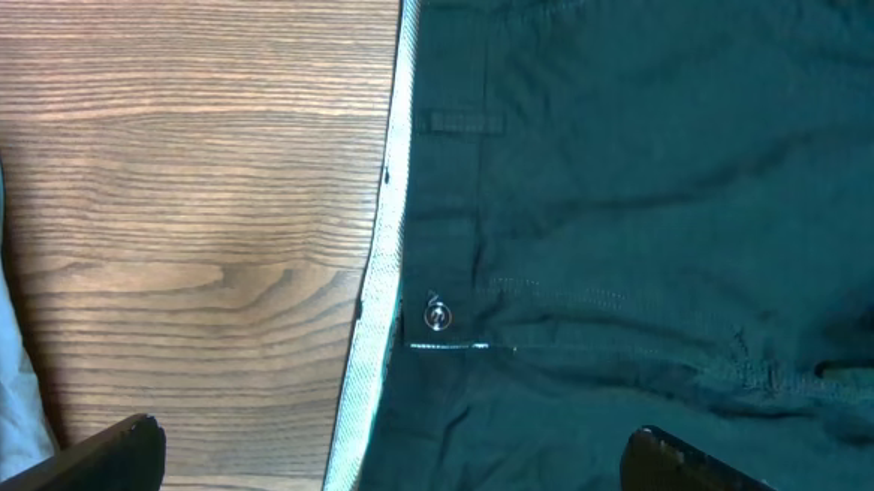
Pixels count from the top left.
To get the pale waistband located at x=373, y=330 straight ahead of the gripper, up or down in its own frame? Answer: Shift down.
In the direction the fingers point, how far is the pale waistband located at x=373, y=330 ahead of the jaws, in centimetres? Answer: Approx. 17.0 centimetres.
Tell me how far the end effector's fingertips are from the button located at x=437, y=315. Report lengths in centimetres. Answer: The button located at x=437, y=315 is 19.1 centimetres away.
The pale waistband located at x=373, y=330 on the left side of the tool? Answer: Yes
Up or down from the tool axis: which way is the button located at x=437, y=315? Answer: Move the gripper down.
